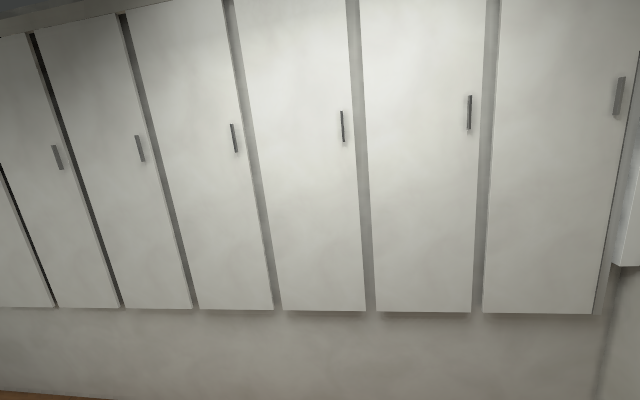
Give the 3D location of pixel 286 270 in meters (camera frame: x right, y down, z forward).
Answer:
(-0.201, 0.424, 1.547)

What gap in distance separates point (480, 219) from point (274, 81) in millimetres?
1278

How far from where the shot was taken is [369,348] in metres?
1.669

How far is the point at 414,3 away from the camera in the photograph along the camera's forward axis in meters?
1.109

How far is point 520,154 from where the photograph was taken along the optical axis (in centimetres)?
119.9

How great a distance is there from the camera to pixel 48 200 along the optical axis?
1.676 meters

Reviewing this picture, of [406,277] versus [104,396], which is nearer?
[406,277]

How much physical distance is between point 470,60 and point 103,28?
71.60 inches

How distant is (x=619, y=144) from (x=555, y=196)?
31.5 centimetres

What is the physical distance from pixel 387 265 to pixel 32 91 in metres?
2.273

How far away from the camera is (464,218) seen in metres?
1.312

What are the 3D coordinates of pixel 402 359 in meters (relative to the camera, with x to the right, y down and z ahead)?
(0.530, 1.025, 1.653)

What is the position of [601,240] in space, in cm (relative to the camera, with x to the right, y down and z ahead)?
(136.0, 19.6, 124.3)

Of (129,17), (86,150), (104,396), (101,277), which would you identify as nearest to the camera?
(129,17)

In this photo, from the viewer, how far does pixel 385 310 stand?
151.7 centimetres

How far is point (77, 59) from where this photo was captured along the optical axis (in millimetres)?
1399

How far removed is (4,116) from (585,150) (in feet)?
10.326

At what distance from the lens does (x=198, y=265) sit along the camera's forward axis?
163.3 cm

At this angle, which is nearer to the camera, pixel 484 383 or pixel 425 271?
pixel 425 271

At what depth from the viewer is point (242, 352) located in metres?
1.839

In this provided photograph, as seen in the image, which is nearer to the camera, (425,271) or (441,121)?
(441,121)

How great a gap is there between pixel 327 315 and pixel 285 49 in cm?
153.6

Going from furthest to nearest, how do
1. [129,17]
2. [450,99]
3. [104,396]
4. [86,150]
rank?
1. [104,396]
2. [86,150]
3. [129,17]
4. [450,99]
